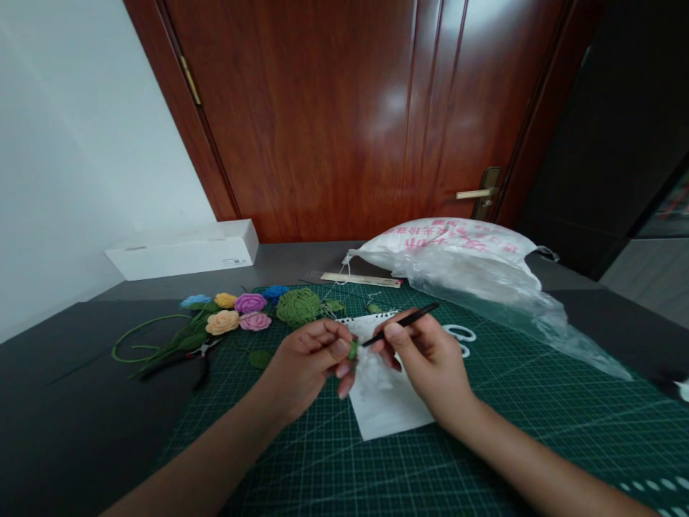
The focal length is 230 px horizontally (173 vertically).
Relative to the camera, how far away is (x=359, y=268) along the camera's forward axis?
3.003ft

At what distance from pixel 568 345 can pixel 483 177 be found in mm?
688

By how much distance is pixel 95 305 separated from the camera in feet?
1.731

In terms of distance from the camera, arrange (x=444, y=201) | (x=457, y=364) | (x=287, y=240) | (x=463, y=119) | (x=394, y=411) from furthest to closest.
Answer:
(x=287, y=240)
(x=444, y=201)
(x=463, y=119)
(x=394, y=411)
(x=457, y=364)

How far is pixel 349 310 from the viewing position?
459mm

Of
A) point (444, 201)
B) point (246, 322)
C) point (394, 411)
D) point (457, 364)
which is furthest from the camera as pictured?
point (444, 201)

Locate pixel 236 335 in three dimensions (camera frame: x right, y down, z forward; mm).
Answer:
(-196, 185, 412)

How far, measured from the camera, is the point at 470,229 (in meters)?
0.487

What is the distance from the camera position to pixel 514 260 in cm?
37.2

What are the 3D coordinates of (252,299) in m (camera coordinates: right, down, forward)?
(-0.181, 0.107, 0.446)

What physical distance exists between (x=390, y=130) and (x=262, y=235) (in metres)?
0.644

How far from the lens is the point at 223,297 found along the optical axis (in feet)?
1.521

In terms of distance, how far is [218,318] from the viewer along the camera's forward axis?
16.31 inches

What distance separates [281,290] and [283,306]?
0.095 metres

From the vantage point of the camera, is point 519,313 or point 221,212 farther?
point 221,212

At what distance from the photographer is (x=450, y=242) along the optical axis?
41.9 cm

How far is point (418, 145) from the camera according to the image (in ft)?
2.244

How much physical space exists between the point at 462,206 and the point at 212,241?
2.679ft

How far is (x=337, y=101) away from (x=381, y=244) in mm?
559

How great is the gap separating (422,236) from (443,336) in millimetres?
313

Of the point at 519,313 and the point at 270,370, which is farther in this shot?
the point at 519,313

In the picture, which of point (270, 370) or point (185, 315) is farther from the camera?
point (185, 315)

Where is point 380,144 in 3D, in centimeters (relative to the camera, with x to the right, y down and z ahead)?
(10.7, -45.8, 68.3)
